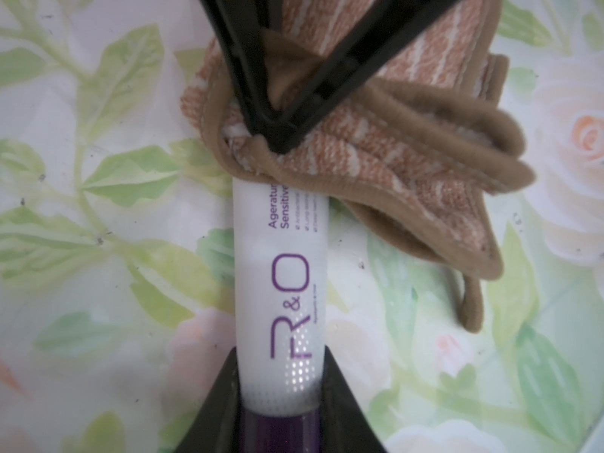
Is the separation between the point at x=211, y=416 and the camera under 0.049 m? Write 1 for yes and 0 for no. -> 0
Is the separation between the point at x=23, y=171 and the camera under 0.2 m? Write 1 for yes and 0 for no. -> 1
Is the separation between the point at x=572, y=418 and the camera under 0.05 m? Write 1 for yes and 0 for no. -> 0
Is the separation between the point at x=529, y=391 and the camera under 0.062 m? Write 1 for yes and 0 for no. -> 0
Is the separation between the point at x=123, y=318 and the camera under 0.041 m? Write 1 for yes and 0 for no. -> 0
